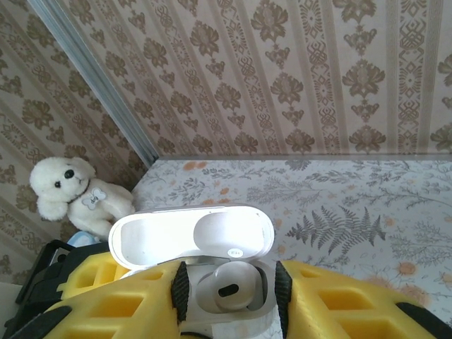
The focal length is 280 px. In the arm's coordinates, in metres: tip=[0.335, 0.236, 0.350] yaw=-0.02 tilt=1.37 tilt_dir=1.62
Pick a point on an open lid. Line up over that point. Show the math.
Open lid: pixel (191, 236)
Spot straight below the gripper: (231, 274)
Gap right in the picture ≈ -0.011 m
Gap up in the picture ≈ 0.012 m
Picture right, in the arm's axes = (cos(yaw), sin(yaw)) = (cos(-0.02), sin(-0.02)) = (1.000, -0.020)
Picture up, in the arm's axes = (-sin(yaw), cos(yaw)) = (0.020, 1.000)
Move = gap right × picture right + gap up × picture up = -0.011 × (1.000, -0.020) + 0.012 × (0.020, 1.000) = (-0.011, 0.012) m
Goal = tip + move = (0.335, 0.236) + (-0.011, 0.012) = (0.324, 0.248) m
Length of the move = √((-0.011)² + 0.012²) = 0.016 m
Lined up to begin with (within 0.02 m)? 0.016 < 0.02, so yes
